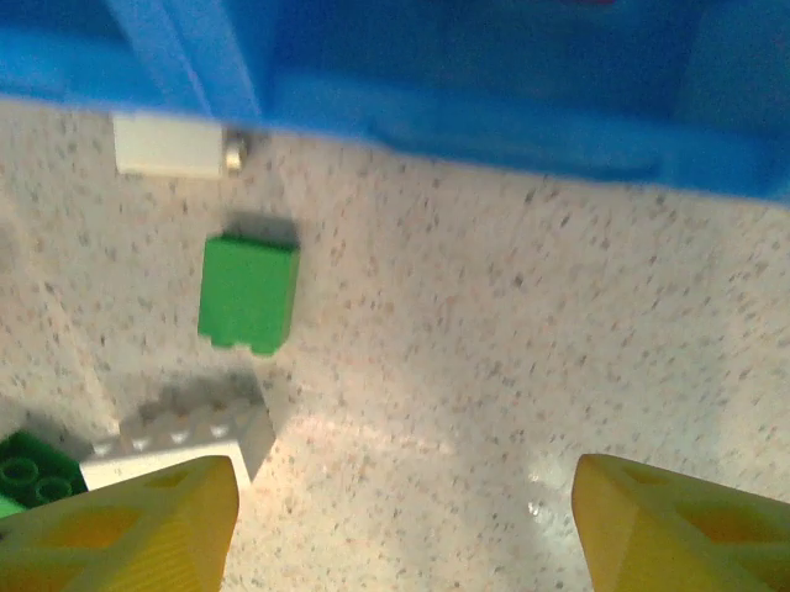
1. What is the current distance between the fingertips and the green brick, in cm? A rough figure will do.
~11 cm.
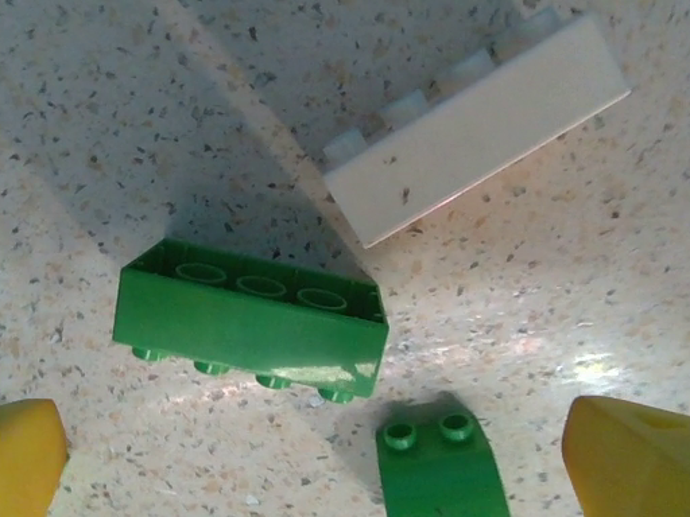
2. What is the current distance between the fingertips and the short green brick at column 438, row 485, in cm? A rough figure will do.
~7 cm.
